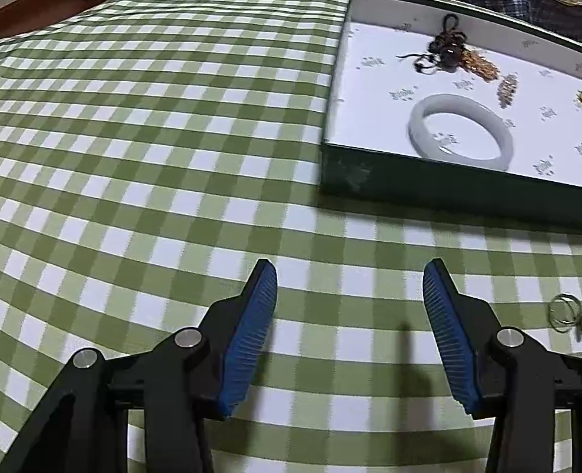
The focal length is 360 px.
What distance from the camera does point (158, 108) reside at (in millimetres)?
214

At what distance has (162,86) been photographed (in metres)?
0.23

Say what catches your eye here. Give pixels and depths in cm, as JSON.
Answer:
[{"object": "loose brooch", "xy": [576, 314], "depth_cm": 14.0}]

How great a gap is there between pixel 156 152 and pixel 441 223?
159 millimetres

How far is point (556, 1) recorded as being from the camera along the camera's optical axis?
20.54 inches

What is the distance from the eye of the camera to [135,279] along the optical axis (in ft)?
0.51

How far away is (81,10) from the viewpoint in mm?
1361

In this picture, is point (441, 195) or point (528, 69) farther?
point (528, 69)

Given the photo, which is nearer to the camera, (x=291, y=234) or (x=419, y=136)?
(x=291, y=234)

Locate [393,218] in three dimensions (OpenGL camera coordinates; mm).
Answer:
(50, 8, -173)

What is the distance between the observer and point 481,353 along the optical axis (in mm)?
73

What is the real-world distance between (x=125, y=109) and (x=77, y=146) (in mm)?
41

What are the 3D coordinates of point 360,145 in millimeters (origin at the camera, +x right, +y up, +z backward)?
(39, 51, -197)

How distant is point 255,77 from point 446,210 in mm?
154

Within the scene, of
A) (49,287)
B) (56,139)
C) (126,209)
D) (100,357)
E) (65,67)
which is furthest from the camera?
(65,67)

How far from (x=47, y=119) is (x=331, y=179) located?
208mm

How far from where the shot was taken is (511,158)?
0.612ft

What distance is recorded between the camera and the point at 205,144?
0.647ft
